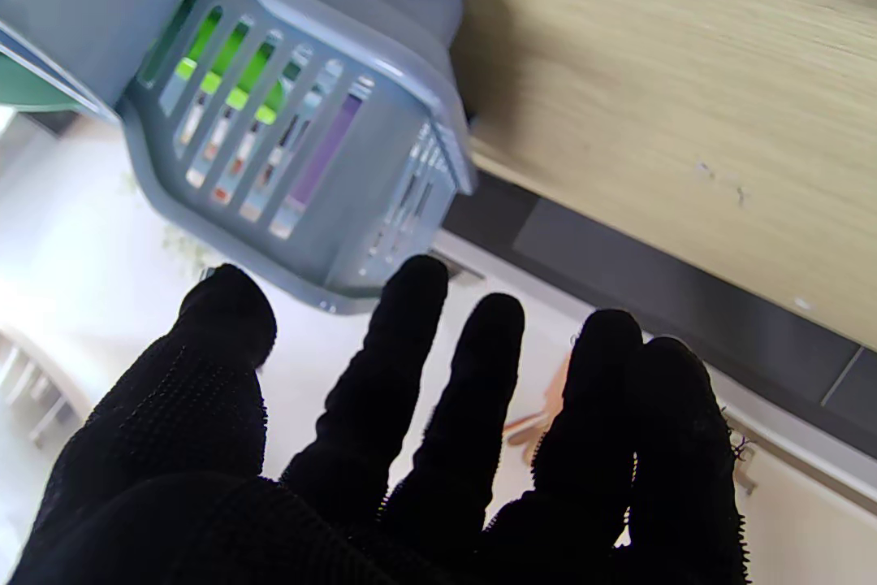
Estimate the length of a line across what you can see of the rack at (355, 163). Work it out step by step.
True size ~ 21.7 cm
Edges: (131, 157), (468, 157)
Apparent size = 468 - 131 = 337 px
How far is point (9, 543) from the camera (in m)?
0.857
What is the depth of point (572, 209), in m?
0.581
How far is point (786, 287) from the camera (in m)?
0.399
